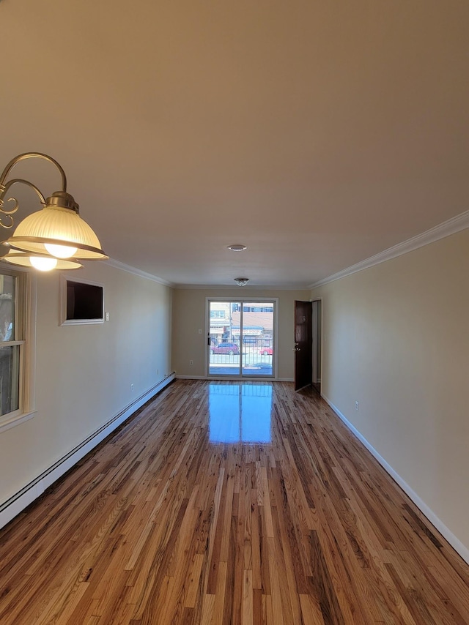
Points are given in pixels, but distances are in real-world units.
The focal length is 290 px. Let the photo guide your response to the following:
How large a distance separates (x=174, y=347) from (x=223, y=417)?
3062mm

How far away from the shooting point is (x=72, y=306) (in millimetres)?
3184

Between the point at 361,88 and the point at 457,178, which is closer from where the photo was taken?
the point at 361,88

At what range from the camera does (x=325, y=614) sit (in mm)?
1601

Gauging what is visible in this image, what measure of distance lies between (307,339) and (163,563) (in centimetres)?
540

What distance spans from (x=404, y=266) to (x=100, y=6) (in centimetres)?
295

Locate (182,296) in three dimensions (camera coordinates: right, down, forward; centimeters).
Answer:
(-132, -41, 732)

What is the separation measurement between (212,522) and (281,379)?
16.6 feet

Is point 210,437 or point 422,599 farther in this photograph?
point 210,437

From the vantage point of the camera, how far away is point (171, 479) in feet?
9.44

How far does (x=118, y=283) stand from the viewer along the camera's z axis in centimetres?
424

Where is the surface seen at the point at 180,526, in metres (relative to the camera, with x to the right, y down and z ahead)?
(-0.42, 1.65, 2.24)

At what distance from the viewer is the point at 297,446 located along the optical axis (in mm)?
3646

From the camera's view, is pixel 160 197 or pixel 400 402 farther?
pixel 400 402

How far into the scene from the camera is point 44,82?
898 millimetres

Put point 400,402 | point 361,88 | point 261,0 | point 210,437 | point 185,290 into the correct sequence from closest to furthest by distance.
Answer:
point 261,0 < point 361,88 < point 400,402 < point 210,437 < point 185,290

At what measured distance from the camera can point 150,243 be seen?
2.89 meters

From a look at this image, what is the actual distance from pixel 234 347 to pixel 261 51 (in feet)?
22.3

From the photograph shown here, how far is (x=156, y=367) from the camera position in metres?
6.11

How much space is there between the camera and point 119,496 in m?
2.60

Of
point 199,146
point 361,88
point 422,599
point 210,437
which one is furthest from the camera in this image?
point 210,437

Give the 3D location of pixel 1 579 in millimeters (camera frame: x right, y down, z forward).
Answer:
(-1428, 1644, 1784)

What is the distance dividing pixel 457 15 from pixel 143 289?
16.8ft
